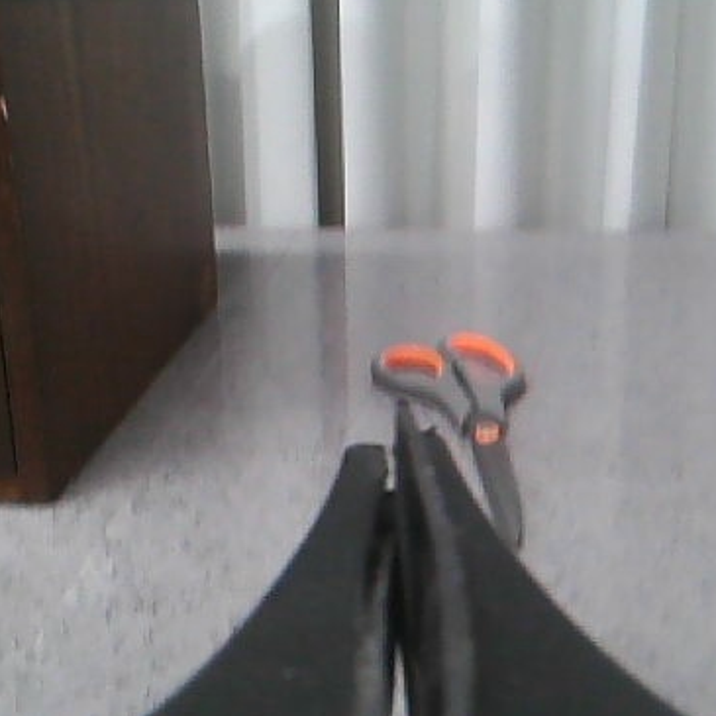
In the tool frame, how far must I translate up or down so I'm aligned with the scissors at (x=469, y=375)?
Move the gripper 6.5 inches down.
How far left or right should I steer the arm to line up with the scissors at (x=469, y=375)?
It's 1.6 inches to the right.
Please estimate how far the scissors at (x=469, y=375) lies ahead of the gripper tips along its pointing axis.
Roughly 13.7 inches.
